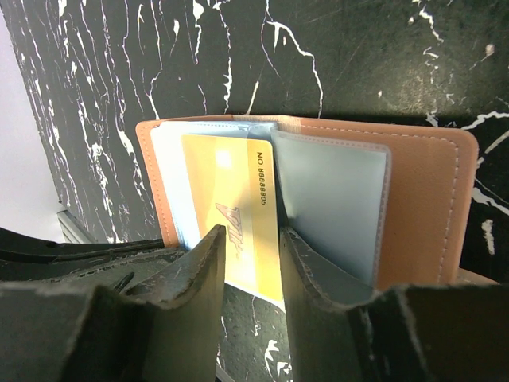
Operator: Checking alignment with the gold credit card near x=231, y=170: does the arm go left or right?
Robot: left
Operator: Along the approach direction, how far is the gold credit card past the fingertips in cm?
Robot: 1.9 cm
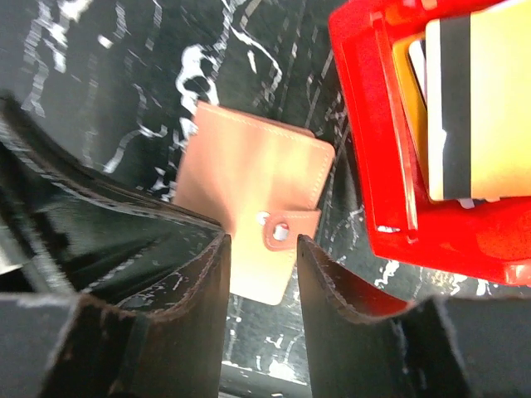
Operator: Checking alignment with the small red tray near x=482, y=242: does the arm go left or right?
Robot: right
Operator: Along the approach direction, how far is the wallet near x=253, y=172 past the fingertips in cm?
Robot: 4.8 cm
